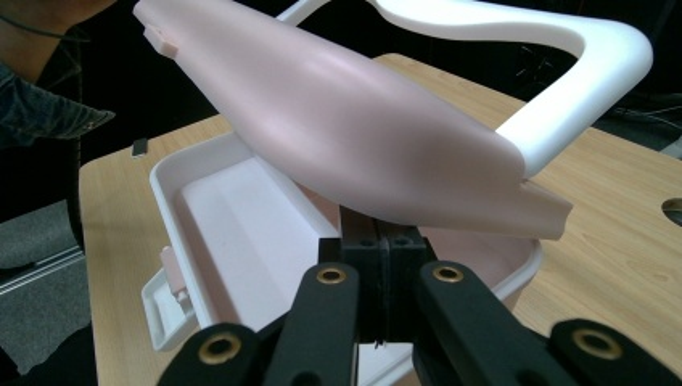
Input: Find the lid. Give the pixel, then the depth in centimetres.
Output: (354, 135), 7.0 cm
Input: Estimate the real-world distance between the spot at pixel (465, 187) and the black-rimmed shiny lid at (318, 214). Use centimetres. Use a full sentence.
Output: I can't tell, because I don't see any black-rimmed shiny lid.
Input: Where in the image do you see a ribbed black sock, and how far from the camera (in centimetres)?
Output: I can't tell, because I don't see any ribbed black sock.
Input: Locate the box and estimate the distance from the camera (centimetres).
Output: (234, 217), 23.6 cm
